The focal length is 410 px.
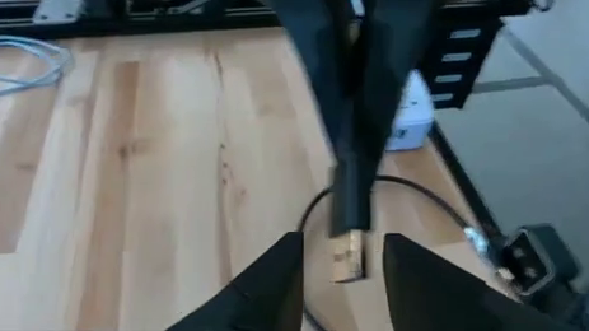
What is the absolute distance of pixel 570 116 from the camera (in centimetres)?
173.4

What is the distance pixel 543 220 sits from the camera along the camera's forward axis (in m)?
1.36

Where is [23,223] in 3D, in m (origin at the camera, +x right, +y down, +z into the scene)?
(-0.237, 0.051, 0.364)

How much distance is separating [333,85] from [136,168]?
332mm

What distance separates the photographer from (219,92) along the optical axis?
19.48 inches

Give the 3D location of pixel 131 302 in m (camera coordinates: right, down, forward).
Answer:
(-0.127, 0.107, 0.320)

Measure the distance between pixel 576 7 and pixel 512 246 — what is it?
9.037 ft

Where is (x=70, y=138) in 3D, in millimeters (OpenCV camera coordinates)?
(-233, -28, 435)

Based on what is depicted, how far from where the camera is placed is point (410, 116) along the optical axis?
0.42 metres

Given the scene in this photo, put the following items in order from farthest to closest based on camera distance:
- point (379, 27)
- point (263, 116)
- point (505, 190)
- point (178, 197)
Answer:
point (505, 190)
point (263, 116)
point (178, 197)
point (379, 27)

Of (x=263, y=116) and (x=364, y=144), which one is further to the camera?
(x=263, y=116)

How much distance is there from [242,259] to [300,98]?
221 millimetres

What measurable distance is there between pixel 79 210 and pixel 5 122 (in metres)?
0.16

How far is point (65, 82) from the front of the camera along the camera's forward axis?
1.628 feet

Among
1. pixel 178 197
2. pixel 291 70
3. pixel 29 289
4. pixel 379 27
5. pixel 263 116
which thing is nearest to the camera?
pixel 379 27

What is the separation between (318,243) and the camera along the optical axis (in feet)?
1.19

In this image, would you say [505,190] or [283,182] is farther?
[505,190]

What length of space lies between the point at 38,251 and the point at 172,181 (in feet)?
0.41

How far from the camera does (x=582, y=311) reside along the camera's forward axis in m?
0.29

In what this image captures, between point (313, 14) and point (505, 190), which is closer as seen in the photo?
point (313, 14)

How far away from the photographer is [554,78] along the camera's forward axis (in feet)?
6.29

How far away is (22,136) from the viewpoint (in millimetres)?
433

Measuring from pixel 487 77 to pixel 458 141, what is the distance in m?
0.52
